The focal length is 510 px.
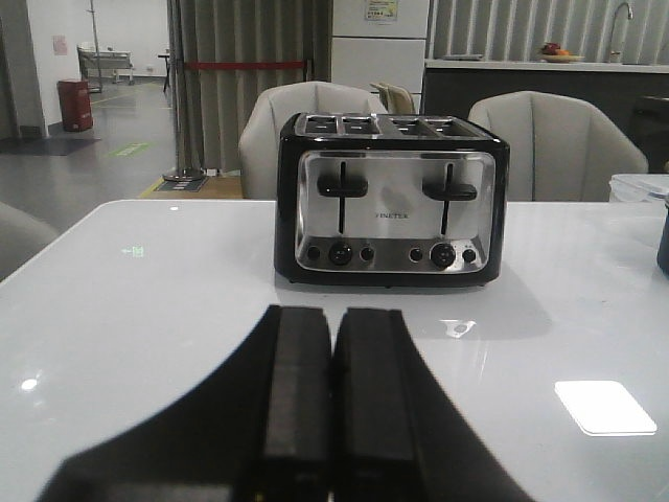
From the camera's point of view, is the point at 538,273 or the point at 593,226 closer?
the point at 538,273

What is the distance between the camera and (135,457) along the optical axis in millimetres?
63

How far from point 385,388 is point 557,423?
0.368 meters

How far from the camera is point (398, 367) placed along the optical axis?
0.091 m

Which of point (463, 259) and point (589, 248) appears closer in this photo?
point (463, 259)

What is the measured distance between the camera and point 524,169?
57.89 inches

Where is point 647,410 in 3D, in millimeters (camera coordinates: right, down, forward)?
(248, 145, 410)

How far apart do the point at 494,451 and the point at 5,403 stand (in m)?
0.372

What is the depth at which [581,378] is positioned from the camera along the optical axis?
1.471 ft

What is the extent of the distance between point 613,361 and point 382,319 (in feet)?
1.484

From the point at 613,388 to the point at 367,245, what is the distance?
10.64 inches

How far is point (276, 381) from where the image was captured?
87mm

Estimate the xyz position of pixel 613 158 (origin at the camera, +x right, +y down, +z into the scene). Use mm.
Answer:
(751, -187, 1397)

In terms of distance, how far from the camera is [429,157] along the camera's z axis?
1.791 ft

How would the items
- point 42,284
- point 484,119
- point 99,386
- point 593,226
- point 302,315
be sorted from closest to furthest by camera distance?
point 302,315
point 99,386
point 42,284
point 593,226
point 484,119

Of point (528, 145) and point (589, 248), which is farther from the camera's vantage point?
point (528, 145)

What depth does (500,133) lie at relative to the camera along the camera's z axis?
1442mm

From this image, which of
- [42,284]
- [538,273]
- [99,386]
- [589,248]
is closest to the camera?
[99,386]

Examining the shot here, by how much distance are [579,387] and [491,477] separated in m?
0.425

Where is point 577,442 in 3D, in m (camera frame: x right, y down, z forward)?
(0.175, 0.156, 0.374)

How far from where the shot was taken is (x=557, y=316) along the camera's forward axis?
55.3 cm

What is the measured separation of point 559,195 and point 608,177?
129mm

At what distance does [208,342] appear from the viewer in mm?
488
